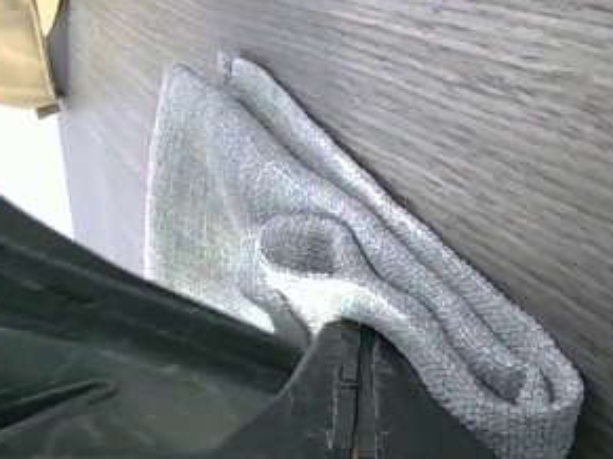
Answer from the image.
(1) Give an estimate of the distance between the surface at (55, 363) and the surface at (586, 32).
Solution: 10.7 cm
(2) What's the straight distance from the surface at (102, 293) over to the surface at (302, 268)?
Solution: 3.8 cm
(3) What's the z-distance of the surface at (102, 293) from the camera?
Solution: 15.7 cm
